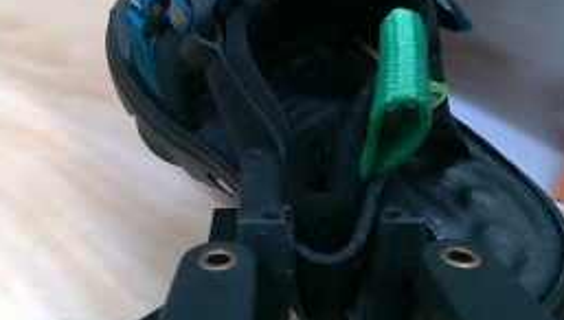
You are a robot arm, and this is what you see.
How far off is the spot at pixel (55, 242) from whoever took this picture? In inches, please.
8.6 inches
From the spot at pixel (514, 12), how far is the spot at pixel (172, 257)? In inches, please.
10.2 inches
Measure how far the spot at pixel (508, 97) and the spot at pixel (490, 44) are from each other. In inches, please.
1.7 inches
